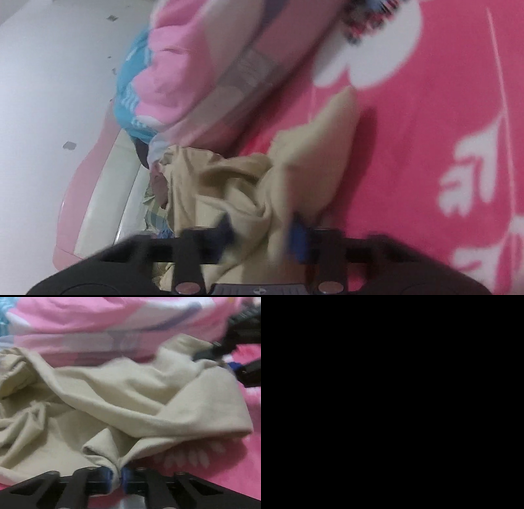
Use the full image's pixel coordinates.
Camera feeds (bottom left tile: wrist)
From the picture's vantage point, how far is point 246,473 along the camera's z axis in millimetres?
173

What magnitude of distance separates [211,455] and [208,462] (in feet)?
0.04

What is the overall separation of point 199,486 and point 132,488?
0.125 feet

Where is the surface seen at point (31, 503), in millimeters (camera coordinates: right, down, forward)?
(-41, 42, 58)

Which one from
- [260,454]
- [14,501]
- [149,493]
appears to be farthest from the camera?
[260,454]

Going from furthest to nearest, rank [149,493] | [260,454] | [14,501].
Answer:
[260,454] > [149,493] > [14,501]

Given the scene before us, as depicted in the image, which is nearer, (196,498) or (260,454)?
(196,498)

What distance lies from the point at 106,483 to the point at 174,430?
0.07 m

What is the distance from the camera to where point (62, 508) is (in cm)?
6.0

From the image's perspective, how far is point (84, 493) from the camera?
75mm

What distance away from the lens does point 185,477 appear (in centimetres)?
9.1

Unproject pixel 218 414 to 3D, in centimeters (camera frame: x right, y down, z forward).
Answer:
(8.2, 0.9, 15.3)

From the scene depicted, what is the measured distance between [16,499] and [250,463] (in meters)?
0.24

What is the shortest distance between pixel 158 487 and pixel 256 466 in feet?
0.59

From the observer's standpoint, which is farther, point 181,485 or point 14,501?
point 181,485

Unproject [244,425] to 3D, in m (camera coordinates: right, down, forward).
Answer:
(0.118, 0.020, 0.158)

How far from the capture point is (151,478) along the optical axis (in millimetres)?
92

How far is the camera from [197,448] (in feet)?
0.70

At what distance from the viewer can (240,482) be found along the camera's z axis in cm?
16.5

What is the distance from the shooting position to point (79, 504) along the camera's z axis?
0.06 meters

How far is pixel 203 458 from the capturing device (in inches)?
7.84
